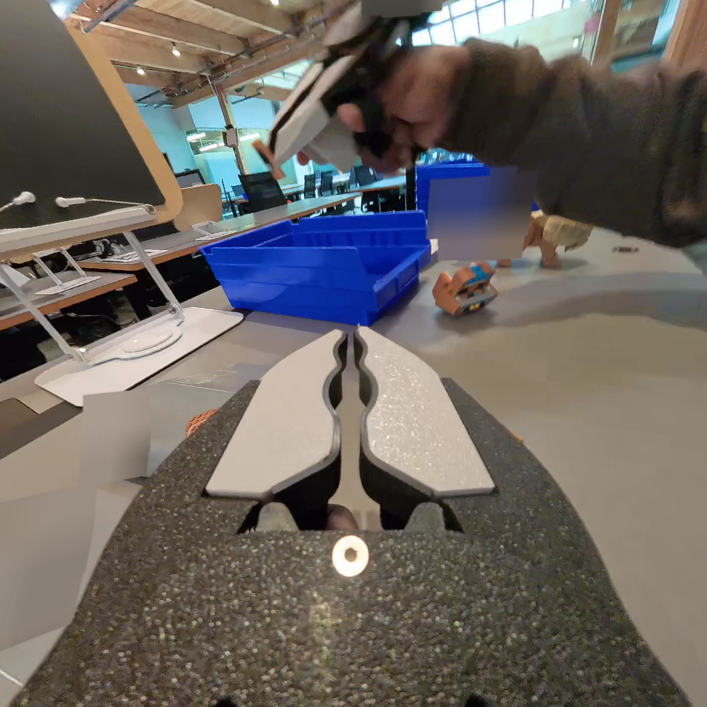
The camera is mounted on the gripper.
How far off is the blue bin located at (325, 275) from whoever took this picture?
35.6cm
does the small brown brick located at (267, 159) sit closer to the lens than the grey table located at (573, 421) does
No
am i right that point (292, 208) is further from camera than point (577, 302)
Yes
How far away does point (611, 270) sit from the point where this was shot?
42.5cm
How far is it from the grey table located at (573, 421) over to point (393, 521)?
15.1cm
